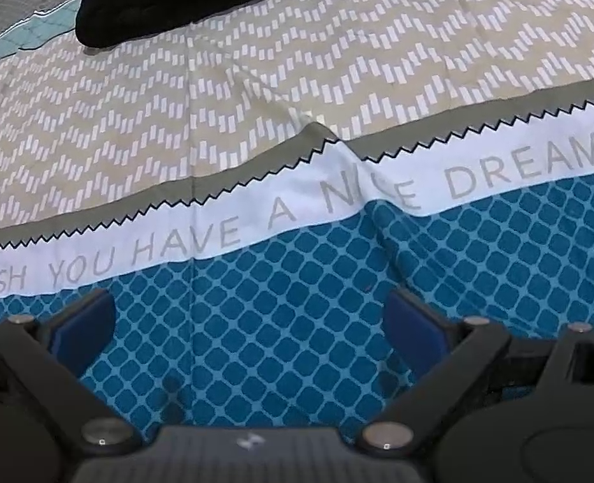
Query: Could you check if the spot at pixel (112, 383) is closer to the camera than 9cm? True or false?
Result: false
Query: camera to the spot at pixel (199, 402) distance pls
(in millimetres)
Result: Approximately 170mm.
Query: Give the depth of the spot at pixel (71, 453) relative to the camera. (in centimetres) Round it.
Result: 5cm, roughly.
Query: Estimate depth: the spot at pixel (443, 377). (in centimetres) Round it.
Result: Roughly 7cm.
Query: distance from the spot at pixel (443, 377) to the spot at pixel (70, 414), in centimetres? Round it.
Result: roughly 6cm
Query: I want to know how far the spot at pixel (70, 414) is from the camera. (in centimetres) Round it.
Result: Approximately 6cm.
